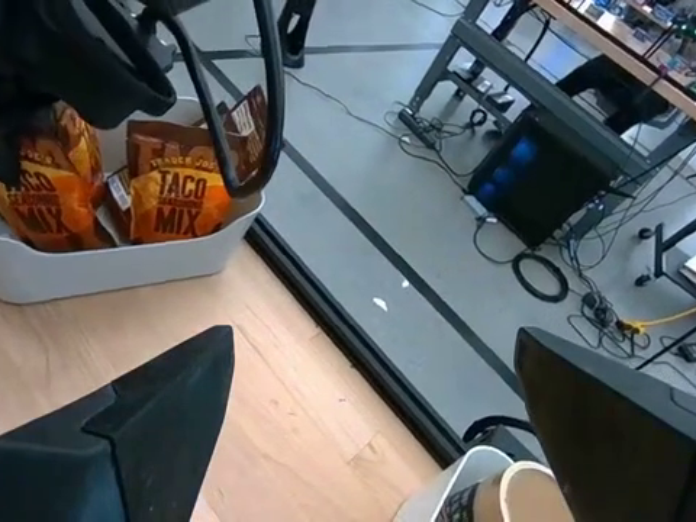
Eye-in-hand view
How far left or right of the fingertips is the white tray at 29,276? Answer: Looks like 201mm left.
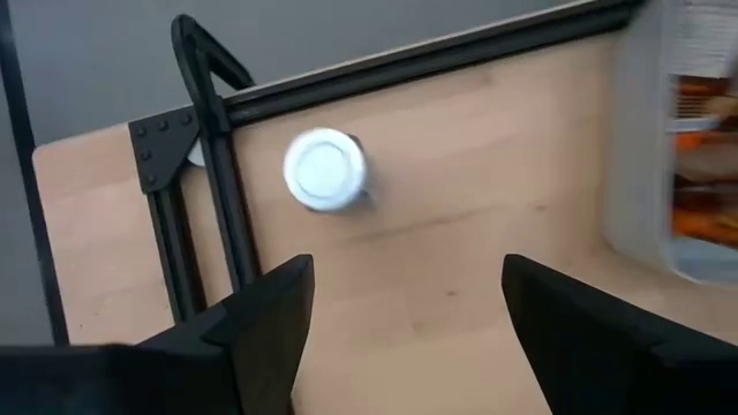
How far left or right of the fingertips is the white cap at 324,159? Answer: Looks like 36mm left.
